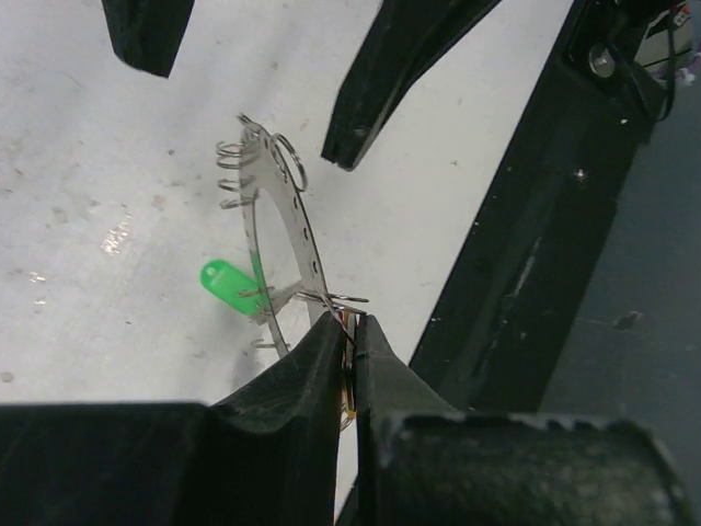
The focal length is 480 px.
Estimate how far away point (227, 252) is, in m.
0.321
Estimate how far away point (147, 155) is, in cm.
30.2
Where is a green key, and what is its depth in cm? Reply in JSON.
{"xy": [229, 284], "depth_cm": 32.0}
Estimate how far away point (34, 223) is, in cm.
28.1
